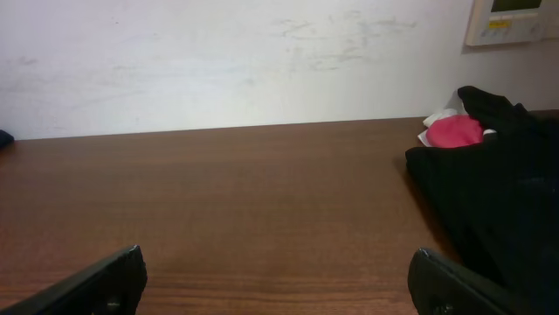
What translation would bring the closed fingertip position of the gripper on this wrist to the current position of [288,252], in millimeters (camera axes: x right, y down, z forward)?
(13, 72, 221)

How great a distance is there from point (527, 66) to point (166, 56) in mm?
723

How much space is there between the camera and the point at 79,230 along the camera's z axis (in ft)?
1.233

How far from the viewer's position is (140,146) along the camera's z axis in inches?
23.36

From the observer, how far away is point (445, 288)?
0.247 feet

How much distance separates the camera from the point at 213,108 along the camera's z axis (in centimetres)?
62.5

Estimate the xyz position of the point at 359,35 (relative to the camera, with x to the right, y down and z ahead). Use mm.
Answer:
(158, -232, 542)

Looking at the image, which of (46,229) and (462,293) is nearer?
(462,293)

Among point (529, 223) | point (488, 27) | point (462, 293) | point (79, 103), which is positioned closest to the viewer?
point (462, 293)

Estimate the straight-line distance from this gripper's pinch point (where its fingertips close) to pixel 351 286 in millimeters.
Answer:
213

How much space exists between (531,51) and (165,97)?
742mm

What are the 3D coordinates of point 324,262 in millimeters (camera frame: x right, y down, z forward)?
(50, 113, 299)

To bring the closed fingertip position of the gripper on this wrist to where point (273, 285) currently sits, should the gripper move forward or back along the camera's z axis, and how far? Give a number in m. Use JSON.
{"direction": "forward", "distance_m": 0.186}

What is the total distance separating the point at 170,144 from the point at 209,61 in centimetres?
18.8

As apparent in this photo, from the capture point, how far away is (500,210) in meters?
0.329

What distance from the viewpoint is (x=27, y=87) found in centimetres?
61.3

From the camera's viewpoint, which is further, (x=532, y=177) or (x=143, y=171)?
(x=143, y=171)

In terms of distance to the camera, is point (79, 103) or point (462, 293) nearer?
point (462, 293)

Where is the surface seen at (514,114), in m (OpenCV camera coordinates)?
(0.406, -0.072, 0.479)

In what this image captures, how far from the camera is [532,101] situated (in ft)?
1.943

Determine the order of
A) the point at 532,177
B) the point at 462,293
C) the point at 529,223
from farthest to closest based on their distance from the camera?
the point at 532,177 > the point at 529,223 > the point at 462,293

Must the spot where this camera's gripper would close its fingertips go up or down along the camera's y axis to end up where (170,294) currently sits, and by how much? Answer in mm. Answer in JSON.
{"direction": "down", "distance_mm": 103}

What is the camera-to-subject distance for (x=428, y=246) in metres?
0.307

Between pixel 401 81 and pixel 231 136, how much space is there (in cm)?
36.9

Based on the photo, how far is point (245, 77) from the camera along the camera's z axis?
1.936 feet

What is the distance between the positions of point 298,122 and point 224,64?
0.198m

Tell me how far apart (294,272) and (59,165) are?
51.9cm
